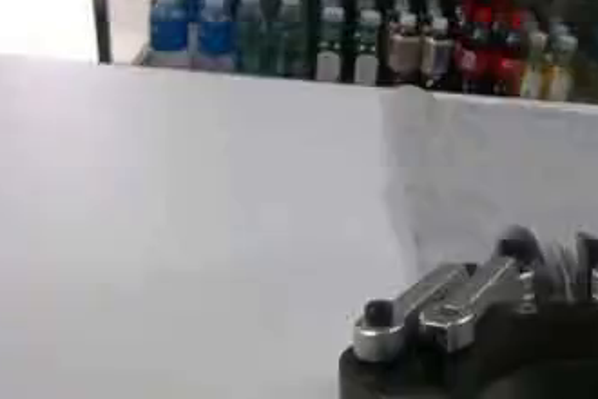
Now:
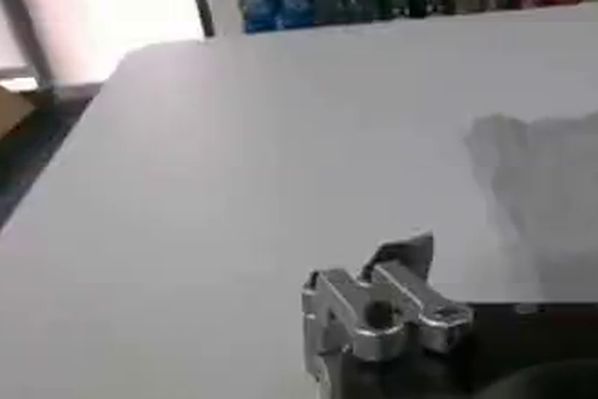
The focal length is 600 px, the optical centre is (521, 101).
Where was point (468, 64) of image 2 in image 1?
[335, 153]
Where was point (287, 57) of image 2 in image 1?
[106, 100]
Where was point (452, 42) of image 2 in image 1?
[327, 118]
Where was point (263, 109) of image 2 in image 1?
[28, 174]
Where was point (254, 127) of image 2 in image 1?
out of view
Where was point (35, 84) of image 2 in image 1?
out of view
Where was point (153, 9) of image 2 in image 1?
out of view
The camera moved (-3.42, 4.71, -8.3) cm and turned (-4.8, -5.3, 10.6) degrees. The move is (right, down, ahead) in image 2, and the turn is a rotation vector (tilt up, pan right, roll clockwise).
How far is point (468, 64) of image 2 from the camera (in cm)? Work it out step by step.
Match in image 1: (335, 153)
Lens distortion: small
Without the rotation = (335, 153) rotated by (4.8, 5.3, -10.6) degrees = (403, 130)
Parallax in y = 130 - 64 = 66 px
Pixels from centre = 130 - 101 = 29 px
Depth = (focal length * move down - pixels from centre * move ahead) / parallax = (600 * 4.71 - 29 * (-8.3)) / 66 = (2826 - (-240.7)) / 66 = 3066.7 / 66 = 46.5 cm
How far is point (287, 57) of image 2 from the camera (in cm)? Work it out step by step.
Match in image 1: (106, 100)
Lens distortion: small
Without the rotation = (106, 100) rotated by (4.8, 5.3, -10.6) degrees = (186, 119)
Parallax in x = 186 - 287 = -101 px
Pixels from centre = 186 - 521 = -335 px
Depth = (focal length * move right - pixels from centre * move ahead) / parallax = (600 * (-3.42) - (-335) * (-8.3)) / (-101) = (-2052 - 2780.5) / (-101) = -4832.5 / (-101) = 47.8 cm
